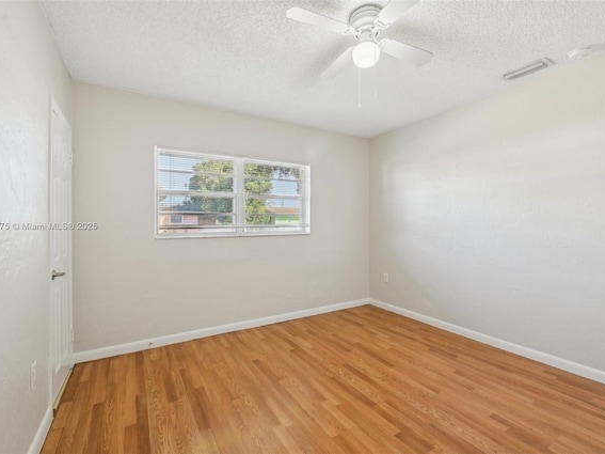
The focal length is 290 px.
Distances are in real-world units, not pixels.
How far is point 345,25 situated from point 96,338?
127 inches

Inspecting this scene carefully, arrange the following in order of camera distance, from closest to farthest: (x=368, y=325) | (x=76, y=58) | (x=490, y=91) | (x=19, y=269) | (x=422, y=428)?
(x=19, y=269) < (x=422, y=428) < (x=76, y=58) < (x=490, y=91) < (x=368, y=325)

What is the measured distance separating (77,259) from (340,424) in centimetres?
258

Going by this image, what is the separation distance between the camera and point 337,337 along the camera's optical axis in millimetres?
3181

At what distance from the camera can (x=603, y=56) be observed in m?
2.26

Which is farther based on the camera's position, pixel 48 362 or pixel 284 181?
pixel 284 181

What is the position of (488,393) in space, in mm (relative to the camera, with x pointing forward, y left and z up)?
(2123, -1364, -1224)

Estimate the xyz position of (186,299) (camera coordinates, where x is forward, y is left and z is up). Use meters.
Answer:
(3.08, 1.25, -0.78)

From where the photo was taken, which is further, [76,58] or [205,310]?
[205,310]

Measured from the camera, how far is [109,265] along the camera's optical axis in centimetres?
272

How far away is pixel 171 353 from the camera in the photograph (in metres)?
2.79

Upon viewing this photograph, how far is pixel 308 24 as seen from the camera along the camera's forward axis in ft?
5.70

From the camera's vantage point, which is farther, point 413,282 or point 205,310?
point 413,282

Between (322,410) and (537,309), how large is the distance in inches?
86.3

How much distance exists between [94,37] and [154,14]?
582 millimetres

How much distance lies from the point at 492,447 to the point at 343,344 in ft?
4.96

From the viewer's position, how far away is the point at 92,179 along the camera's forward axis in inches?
105

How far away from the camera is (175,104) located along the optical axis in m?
3.04

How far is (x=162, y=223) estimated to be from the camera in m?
3.00

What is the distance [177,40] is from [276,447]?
2.72 meters

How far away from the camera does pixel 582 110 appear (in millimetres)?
2383

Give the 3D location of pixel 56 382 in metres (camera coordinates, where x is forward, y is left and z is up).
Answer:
(2.00, 1.72, -1.08)

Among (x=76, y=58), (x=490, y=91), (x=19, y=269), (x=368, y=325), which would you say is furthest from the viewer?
(x=368, y=325)
